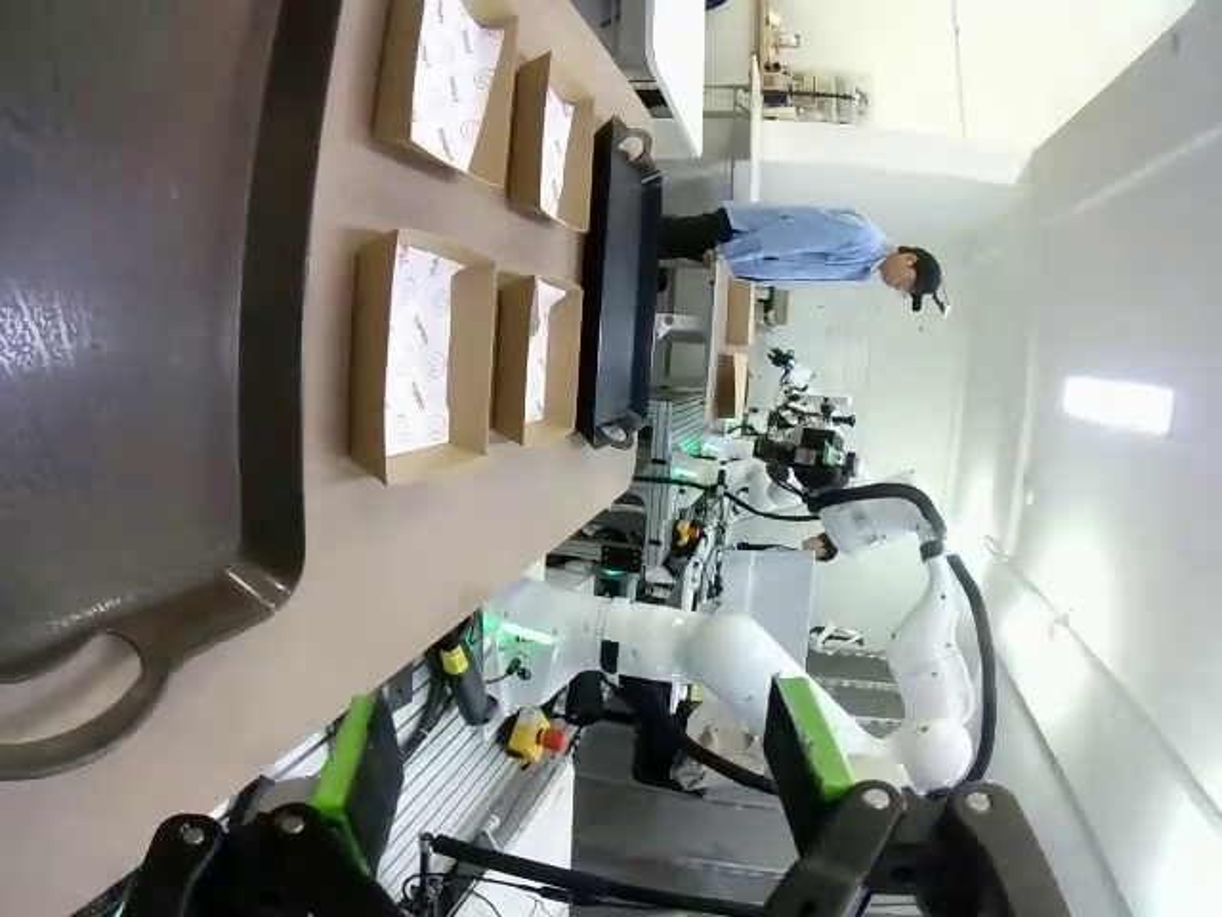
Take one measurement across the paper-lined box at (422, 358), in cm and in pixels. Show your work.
Physical size ~ 15.6 cm
Edges: (417, 477), (428, 233)
Size in pixels = sqrt((428 - 417)**2 + (477 - 233)**2) = 244 px
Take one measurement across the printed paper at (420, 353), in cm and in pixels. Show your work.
Physical size ~ 13.0 cm
Edges: (413, 449), (428, 253)
Size in pixels = sqrt((428 - 413)**2 + (449 - 253)**2) = 197 px
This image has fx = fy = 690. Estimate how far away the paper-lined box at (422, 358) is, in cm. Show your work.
Depth = focal length * physical size / size in pixels = 690 * 15.6 / 244 = 44.1 cm
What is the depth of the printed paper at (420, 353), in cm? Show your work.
Depth = focal length * physical size / size in pixels = 690 * 13.0 / 197 = 45.5 cm
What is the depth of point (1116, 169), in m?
2.433
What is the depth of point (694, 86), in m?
1.439
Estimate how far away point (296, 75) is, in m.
0.262
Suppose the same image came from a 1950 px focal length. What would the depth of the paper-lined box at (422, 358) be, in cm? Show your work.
Depth = focal length * physical size / size in pixels = 1950 * 15.6 / 244 = 124.7 cm
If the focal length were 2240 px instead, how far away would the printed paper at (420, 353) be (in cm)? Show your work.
Depth = focal length * physical size / size in pixels = 2240 * 13.0 / 197 = 147.8 cm
